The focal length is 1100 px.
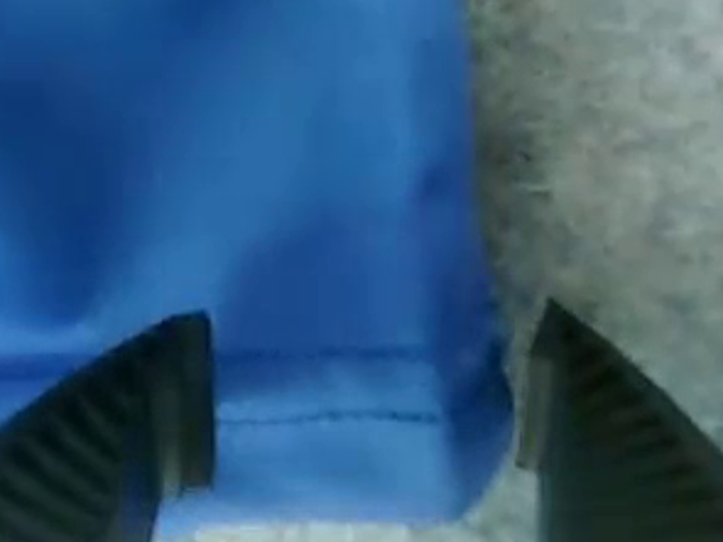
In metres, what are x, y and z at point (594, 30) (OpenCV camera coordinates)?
(0.025, -0.026, 0.121)

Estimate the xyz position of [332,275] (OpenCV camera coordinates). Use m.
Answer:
(-0.003, 0.001, 0.125)

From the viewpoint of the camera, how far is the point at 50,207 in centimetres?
13.0

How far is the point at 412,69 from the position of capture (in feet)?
0.39

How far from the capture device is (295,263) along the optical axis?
0.13 m

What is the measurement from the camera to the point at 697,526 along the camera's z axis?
9.7cm

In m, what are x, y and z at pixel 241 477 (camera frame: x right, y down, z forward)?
(-0.014, 0.024, 0.132)

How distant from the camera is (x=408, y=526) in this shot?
0.14 metres

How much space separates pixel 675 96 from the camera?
0.402 ft

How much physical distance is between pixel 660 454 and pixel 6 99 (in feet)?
0.27

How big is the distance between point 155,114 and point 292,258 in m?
0.02

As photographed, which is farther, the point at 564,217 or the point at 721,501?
the point at 564,217

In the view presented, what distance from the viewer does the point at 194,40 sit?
0.13 metres

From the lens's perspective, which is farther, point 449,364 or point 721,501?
point 449,364

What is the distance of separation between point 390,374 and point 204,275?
0.079 ft

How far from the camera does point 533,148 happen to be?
4.96 inches

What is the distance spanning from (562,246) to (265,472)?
0.04 meters

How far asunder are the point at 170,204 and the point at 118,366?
21 mm

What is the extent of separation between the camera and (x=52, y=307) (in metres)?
0.13
